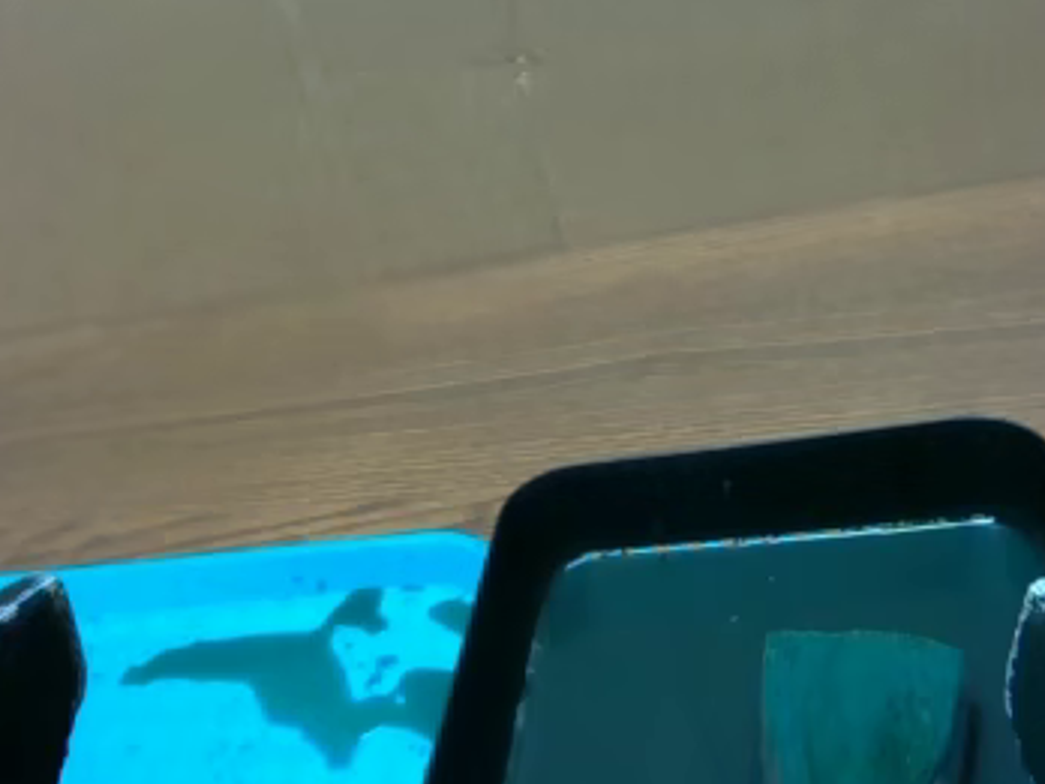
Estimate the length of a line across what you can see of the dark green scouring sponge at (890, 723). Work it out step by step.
Real size ≈ 5.1 cm
Edge pixels: (764, 723), (968, 723)
Size in the image = 968 - 764 = 204 px
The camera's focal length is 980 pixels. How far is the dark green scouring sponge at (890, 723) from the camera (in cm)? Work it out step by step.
Distance = focal length · real size / size in the image = 980 · 5.1 / 204 = 24.5 cm
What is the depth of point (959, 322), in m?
0.466
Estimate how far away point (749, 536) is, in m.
0.360
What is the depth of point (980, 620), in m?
0.301
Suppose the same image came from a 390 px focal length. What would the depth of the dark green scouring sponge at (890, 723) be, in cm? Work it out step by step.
Distance = focal length · real size / size in the image = 390 · 5.1 / 204 = 9.7 cm
